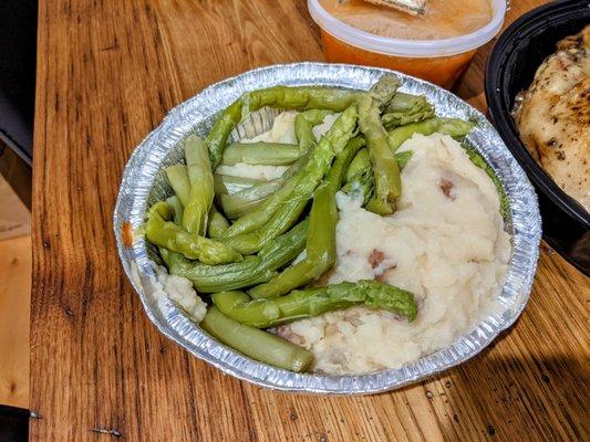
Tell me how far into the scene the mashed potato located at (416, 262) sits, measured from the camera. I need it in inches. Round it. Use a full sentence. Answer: Relative to the camera, the mashed potato located at (416, 262) sits at a depth of 14 inches.
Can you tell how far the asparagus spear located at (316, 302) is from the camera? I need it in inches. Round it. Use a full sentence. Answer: Seen from the camera, the asparagus spear located at (316, 302) lies at a depth of 14 inches.
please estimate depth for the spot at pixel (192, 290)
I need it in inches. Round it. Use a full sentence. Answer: The distance between the camera and the spot at pixel (192, 290) comes out to 15 inches.
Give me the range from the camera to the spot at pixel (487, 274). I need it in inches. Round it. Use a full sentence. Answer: The spot at pixel (487, 274) has a depth from the camera of 15 inches.
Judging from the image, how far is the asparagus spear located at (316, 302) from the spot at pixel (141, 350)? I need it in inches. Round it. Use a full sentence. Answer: From the asparagus spear located at (316, 302) to the spot at pixel (141, 350) it is 4 inches.
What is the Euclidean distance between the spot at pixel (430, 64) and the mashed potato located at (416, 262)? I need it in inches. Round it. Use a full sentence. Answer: The mashed potato located at (416, 262) lies at a distance from the spot at pixel (430, 64) of about 6 inches.
